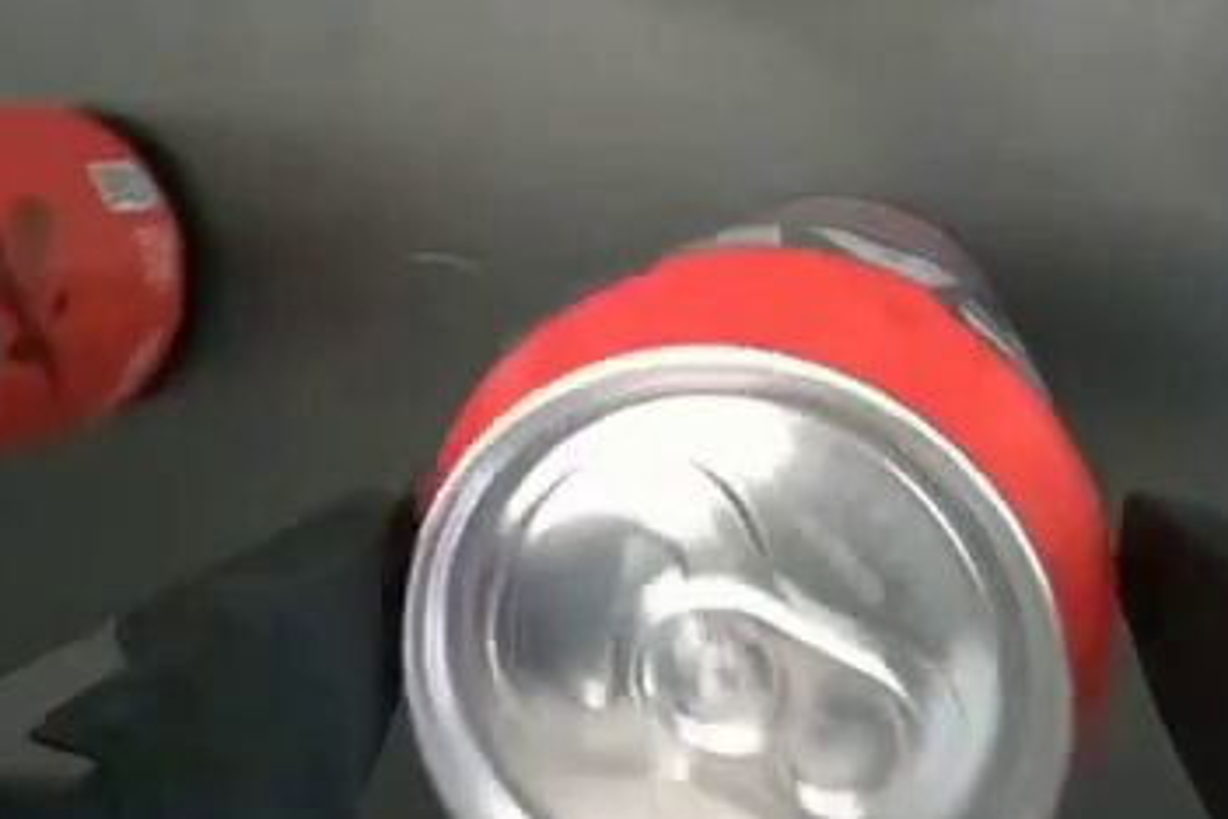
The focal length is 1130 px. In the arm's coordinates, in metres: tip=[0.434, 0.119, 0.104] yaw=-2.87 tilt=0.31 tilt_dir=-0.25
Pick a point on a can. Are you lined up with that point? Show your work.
Can: pixel (757, 600)
Going straight down, the gripper lands at: (775, 516)
Offset right in the picture ≈ 0.002 m
Offset up in the picture ≈ 0.001 m
Picture right, in the arm's axes = (cos(yaw), sin(yaw)) = (cos(-2.87), sin(-2.87)) = (-0.963, -0.268)
Picture up, in the arm's axes = (-sin(yaw), cos(yaw)) = (0.268, -0.963)
Move = offset right × picture right + offset up × picture up = 0.002 × (-0.963, -0.268) + 0.001 × (0.268, -0.963) = (-0.002, -0.001) m
New position = tip + move = (0.434, 0.119) + (-0.002, -0.001) = (0.432, 0.118) m
Distance to move = √((-0.002)² + (-0.001)²) = 0.002 m
Lined up (within 0.02 m)? 0.002 < 0.02, so yes
